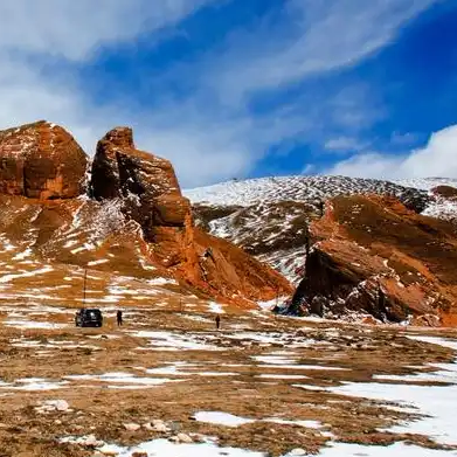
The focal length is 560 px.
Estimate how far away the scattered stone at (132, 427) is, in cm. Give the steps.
Opposite edges: (123, 425), (140, 427)
Real size ≈ 36.0 cm
Apparent size = sqrt((140 - 123)^2 + (427 - 425)^2) = 17 px
Depth = focal length * real size / apparent size = 560 * 36.0 / 17 = 1185.9 cm
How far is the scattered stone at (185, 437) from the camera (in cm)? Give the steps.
Opposite edges: (176, 437), (192, 439)
Real size ≈ 32.1 cm
Apparent size = sqrt((192 - 176)^2 + (439 - 437)^2) = 16 px
Depth = focal length * real size / apparent size = 560 * 32.1 / 16 = 1123.5 cm
